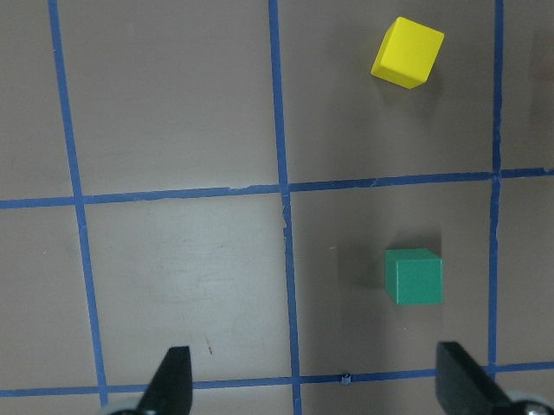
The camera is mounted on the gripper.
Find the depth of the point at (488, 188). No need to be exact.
Its depth is about 46 centimeters.
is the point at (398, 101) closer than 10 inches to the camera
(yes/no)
no
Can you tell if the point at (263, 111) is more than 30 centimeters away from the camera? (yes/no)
yes
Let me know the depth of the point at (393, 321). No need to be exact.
It's about 48 centimeters away.
